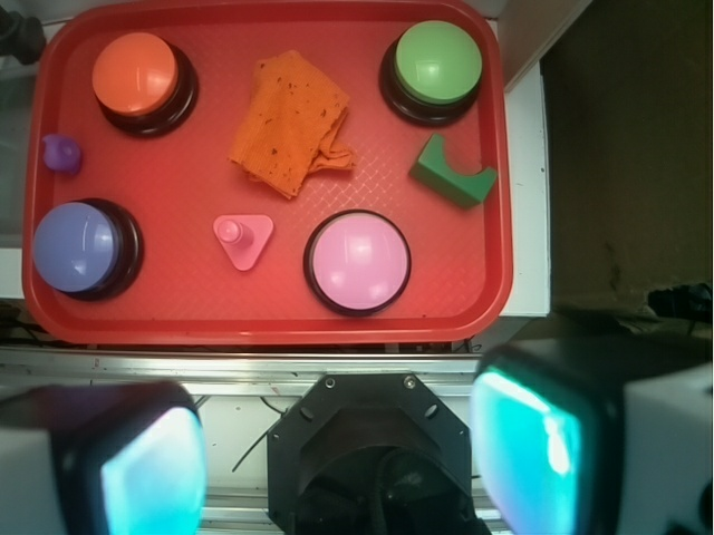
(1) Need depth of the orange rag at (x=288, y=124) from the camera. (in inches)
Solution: 10.7 in
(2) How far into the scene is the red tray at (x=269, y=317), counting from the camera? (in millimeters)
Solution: 285 mm
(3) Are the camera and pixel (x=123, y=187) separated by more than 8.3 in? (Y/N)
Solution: Y
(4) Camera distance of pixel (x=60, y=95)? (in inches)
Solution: 11.4 in
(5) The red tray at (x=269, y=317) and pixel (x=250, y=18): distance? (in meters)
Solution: 0.249 m
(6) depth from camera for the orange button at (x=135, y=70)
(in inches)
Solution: 10.2 in
